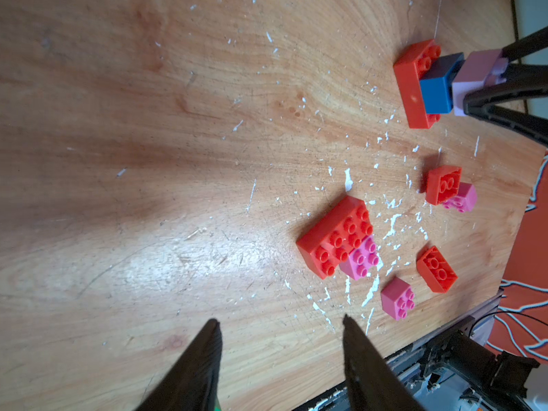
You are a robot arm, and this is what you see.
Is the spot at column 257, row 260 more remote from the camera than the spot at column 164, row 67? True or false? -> true
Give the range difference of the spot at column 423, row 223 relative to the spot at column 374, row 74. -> about 0.104 metres
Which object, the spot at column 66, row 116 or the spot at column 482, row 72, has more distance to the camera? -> the spot at column 482, row 72
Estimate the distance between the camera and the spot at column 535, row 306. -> about 0.570 metres
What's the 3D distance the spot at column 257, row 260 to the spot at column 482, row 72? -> about 0.207 metres
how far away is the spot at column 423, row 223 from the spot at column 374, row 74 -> about 0.192 metres
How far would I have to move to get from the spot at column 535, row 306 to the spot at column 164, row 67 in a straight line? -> about 0.895 metres
